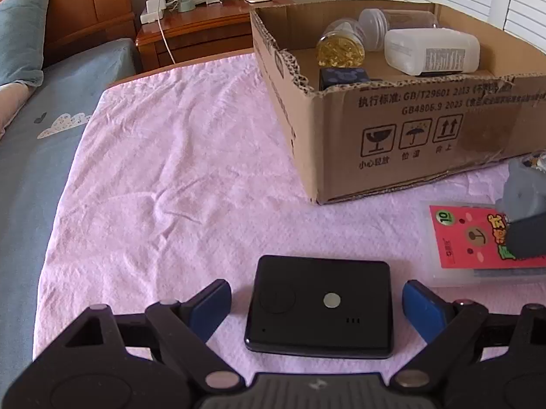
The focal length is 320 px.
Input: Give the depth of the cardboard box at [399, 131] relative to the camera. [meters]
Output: approx. 0.170 meters
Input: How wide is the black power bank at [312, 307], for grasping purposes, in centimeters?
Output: approx. 6.6 centimeters
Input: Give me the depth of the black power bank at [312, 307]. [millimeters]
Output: approx. 143 millimeters
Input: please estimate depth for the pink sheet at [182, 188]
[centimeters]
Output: approx. 20.7 centimeters
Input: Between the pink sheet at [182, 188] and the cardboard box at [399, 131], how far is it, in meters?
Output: approx. 0.145 meters
